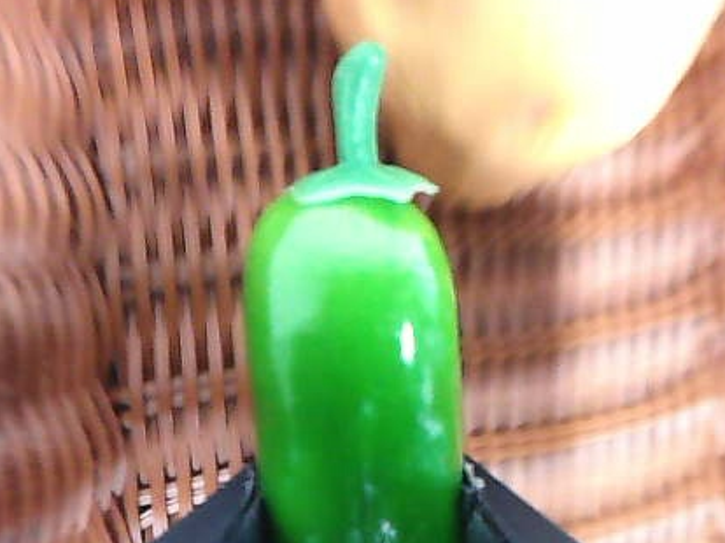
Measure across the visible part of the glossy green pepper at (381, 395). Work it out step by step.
Physical span ≈ 2.9 cm
Edge pixels: (255, 405), (461, 389)
Apparent span = √((461 − 255)² + (405 − 389)²) = 207 px
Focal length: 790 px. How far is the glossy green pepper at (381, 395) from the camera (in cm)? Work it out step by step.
Depth = focal length × physical span ÷ apparent span = 790 × 2.9 ÷ 207 = 11.1 cm
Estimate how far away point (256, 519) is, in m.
0.11
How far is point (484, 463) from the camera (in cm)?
17.1
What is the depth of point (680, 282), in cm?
18.1
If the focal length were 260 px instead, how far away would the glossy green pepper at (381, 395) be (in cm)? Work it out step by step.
Depth = focal length × physical span ÷ apparent span = 260 × 2.9 ÷ 207 = 3.6 cm
